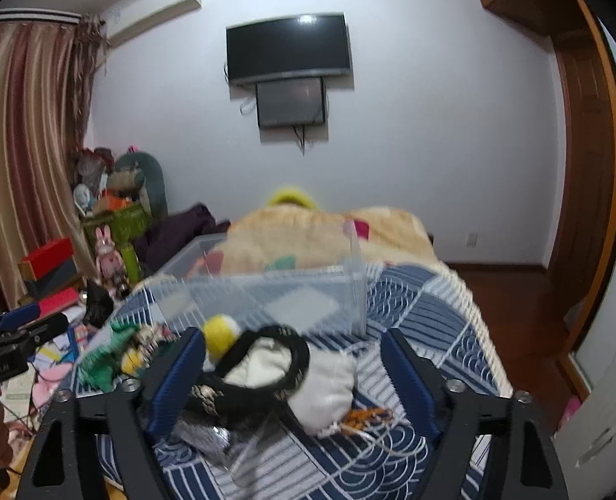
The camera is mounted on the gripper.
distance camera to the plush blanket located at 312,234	399 millimetres.
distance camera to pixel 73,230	1239 millimetres.
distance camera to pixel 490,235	1584 millimetres.
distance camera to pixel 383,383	208 millimetres.
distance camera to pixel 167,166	1613 millimetres.
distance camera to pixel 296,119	1381 millimetres.
